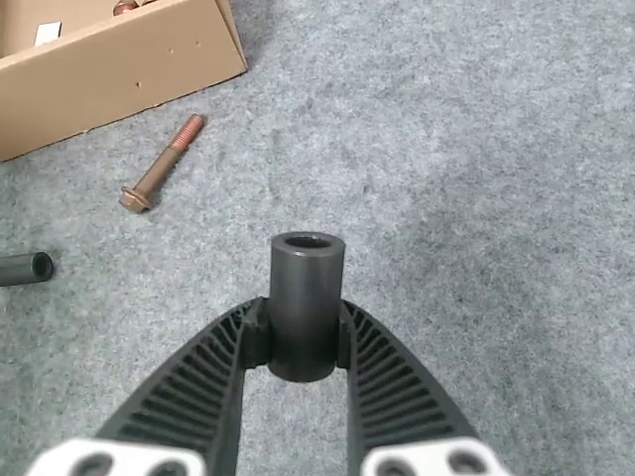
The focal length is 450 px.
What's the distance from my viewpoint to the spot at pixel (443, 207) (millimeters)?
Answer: 255 millimeters
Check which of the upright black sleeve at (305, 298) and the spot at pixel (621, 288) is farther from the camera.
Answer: the spot at pixel (621, 288)
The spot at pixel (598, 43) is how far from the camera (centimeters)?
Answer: 28.0 centimeters
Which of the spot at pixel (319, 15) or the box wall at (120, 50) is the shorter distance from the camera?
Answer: the box wall at (120, 50)
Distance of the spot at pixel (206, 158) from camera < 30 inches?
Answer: yes
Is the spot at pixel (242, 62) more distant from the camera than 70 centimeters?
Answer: no
